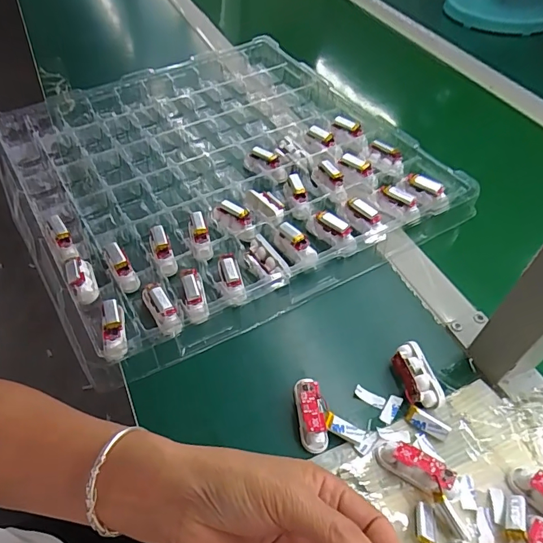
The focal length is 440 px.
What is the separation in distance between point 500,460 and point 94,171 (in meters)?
0.532

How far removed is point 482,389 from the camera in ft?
1.294

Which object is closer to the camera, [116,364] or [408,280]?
[116,364]

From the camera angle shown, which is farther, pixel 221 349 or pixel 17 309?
pixel 17 309

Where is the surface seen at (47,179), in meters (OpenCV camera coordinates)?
(-0.283, -0.113, 0.538)

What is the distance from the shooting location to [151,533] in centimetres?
22.6

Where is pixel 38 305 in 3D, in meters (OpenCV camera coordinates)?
(-0.816, 0.121, 1.441)

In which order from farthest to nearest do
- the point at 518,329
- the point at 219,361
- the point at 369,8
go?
1. the point at 369,8
2. the point at 219,361
3. the point at 518,329

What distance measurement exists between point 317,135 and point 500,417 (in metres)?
0.400

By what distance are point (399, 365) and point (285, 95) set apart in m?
0.448

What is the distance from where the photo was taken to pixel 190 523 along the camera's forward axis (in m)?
0.216

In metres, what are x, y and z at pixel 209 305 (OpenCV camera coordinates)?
(-0.061, 0.034, 0.413)

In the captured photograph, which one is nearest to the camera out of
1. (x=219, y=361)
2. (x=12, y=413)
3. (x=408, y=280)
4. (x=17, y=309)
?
(x=12, y=413)

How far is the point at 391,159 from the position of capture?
22.78 inches

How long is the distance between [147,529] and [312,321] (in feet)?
0.836

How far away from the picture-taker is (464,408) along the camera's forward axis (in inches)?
14.94

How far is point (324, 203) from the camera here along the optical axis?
1.719 ft

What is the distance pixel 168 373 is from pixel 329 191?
281mm

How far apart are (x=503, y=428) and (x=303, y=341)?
0.583 ft

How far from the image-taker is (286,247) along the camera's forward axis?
1.542 feet

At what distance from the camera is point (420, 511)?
1.030 feet

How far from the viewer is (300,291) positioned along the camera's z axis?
0.452 metres
